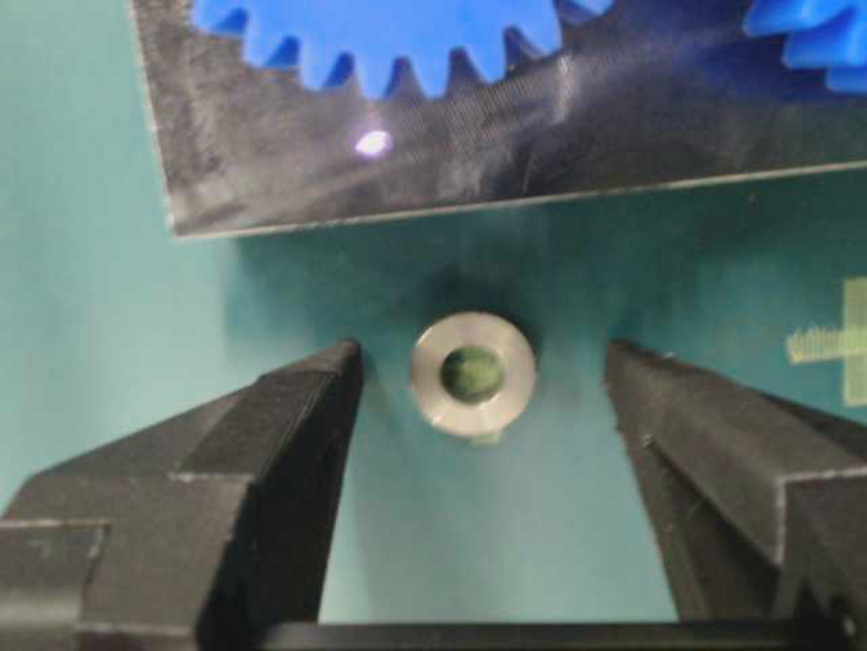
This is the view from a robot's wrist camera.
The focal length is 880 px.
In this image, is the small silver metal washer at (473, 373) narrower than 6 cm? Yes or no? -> Yes
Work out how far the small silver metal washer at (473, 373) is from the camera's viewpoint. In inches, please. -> About 6.8 in from the camera.
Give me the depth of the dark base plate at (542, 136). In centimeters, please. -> Around 13.8 cm.
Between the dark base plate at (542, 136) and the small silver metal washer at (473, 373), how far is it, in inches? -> My estimate is 2.1 in.
